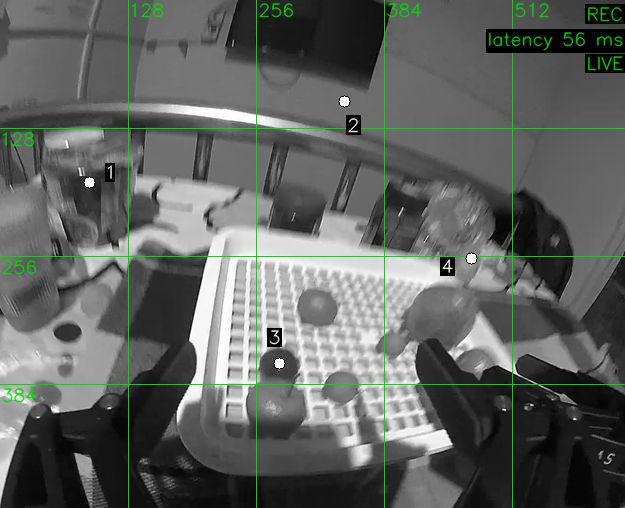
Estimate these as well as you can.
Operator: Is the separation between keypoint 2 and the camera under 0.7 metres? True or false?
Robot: False
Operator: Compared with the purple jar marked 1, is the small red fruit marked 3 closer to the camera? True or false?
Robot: True
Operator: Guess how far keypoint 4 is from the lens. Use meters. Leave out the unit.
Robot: 0.450
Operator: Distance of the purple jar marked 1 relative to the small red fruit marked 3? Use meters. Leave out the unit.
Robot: 0.257
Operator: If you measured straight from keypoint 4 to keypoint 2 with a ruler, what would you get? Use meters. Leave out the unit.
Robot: 1.274
